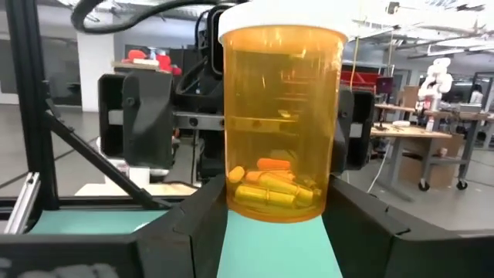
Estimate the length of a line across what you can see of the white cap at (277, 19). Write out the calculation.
True size ≈ 4.2 cm
Opposite edges: (219, 21), (350, 17)
Size in pixels = √((350 − 219)² + (21 − 17)²) = 131 px
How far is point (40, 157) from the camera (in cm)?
50.8
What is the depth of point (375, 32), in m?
4.793
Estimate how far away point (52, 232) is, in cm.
48.1
